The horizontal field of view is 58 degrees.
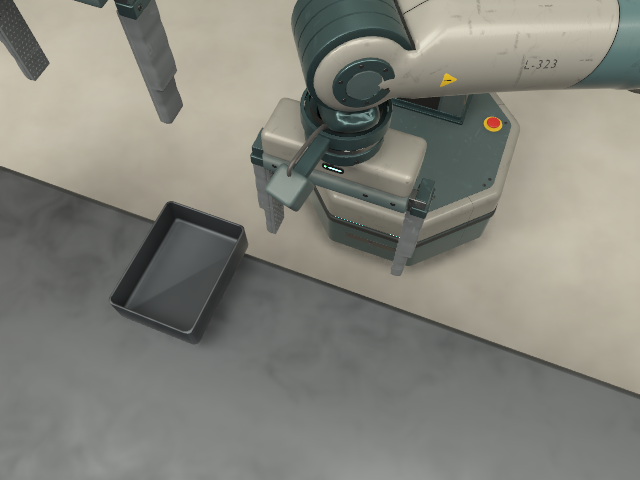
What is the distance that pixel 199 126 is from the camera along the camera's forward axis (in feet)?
6.072

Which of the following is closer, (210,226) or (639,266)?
(210,226)

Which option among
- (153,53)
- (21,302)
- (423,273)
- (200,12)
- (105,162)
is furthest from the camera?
(200,12)

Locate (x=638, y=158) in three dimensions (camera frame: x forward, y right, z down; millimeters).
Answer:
(1770, 970, -248)

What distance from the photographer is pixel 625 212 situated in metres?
1.685

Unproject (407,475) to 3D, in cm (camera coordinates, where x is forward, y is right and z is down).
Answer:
(62.5, 9.4, 25.3)

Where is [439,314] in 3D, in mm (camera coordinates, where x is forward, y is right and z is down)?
(1550, 319, 199)

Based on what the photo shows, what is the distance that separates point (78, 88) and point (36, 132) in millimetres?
206

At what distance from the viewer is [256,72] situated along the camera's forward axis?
1.952 metres

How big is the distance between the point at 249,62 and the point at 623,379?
4.840 feet

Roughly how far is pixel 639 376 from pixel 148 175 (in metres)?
1.465

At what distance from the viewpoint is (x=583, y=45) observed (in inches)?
15.29

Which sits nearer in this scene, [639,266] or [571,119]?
[639,266]

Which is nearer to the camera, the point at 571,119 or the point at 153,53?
the point at 153,53

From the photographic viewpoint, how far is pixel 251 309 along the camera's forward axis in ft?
2.344

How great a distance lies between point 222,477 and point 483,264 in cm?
115.1

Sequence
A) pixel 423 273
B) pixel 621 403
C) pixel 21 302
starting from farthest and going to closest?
1. pixel 423 273
2. pixel 21 302
3. pixel 621 403

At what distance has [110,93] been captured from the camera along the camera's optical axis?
1.919m

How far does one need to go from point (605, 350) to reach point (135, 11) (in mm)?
1469

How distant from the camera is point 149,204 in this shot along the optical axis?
172.0 cm

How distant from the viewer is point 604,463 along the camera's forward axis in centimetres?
62.8

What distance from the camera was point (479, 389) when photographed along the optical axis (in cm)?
66.6

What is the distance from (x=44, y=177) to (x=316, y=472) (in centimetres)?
148.2
